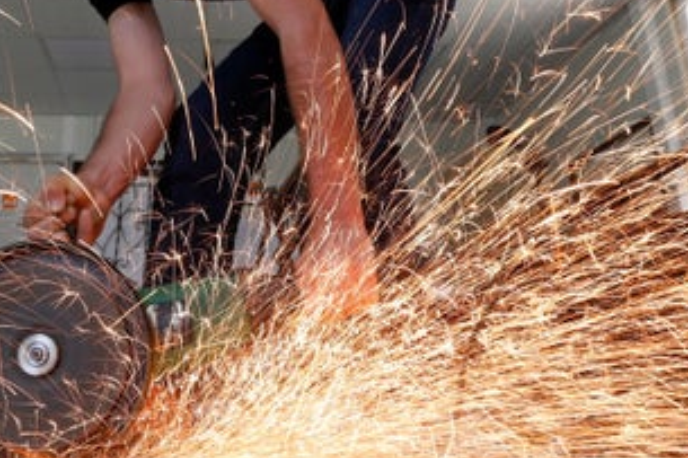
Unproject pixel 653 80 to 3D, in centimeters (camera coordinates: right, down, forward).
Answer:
(193, -99, 544)

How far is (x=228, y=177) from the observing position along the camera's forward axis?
169 cm

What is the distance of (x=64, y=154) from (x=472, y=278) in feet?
21.5

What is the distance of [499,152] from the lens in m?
2.42

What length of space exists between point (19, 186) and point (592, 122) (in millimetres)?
5292

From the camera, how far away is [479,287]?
1776 millimetres

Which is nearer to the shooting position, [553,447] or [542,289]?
[553,447]

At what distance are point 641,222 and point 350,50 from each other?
109 centimetres

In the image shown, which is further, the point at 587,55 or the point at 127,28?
the point at 587,55

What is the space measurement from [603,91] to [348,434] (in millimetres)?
4906

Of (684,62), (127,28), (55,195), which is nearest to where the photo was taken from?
(55,195)

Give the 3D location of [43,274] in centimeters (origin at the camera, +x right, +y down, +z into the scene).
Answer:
(-50, 8, 126)

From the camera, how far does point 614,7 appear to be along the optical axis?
576 centimetres

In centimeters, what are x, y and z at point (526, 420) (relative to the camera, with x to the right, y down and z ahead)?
(33, 35, 166)

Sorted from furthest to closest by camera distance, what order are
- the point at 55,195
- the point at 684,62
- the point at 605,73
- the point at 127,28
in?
the point at 605,73, the point at 684,62, the point at 127,28, the point at 55,195

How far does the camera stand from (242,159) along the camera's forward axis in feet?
5.65

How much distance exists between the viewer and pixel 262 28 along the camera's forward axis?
174 centimetres

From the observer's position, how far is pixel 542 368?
1.71m

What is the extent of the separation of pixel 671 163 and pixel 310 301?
57.7 inches

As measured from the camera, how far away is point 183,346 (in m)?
1.37

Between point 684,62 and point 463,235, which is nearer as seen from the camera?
point 463,235

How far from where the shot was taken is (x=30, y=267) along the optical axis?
49.6 inches

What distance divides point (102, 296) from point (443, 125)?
190 inches
